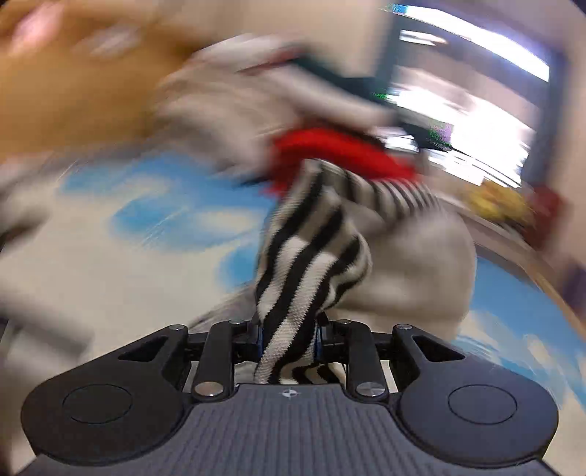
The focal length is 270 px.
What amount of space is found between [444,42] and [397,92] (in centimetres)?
79.1

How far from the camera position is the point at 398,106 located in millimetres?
930

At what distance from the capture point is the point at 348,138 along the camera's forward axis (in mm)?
882

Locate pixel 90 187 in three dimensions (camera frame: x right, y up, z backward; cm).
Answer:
(-52.8, 15.4, -57.2)

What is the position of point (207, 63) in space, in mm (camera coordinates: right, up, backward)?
(-345, 757, -918)

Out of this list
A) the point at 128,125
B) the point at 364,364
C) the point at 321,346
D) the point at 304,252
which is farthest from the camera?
the point at 128,125

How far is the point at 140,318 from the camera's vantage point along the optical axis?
0.301 metres

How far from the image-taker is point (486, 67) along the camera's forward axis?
1529mm

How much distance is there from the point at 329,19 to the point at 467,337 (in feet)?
5.315

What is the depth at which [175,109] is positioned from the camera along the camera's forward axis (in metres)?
0.935

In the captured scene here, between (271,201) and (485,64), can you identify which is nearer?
(271,201)

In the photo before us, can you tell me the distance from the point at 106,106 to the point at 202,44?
0.618 meters

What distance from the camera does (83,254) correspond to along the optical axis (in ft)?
1.185

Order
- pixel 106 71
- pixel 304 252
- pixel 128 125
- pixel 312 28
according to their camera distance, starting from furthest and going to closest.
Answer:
1. pixel 312 28
2. pixel 128 125
3. pixel 106 71
4. pixel 304 252

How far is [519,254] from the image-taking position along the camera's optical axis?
1.170 meters

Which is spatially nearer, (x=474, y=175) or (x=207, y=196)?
(x=207, y=196)

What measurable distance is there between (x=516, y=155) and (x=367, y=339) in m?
2.469

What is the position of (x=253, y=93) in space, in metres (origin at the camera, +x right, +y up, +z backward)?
(-0.135, 0.566, -0.906)

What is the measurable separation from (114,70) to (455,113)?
237.6cm

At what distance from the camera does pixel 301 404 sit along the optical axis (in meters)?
0.054

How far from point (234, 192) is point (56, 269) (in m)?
0.597

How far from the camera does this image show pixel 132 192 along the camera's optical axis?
617 millimetres

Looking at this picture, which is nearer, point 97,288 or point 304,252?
point 304,252
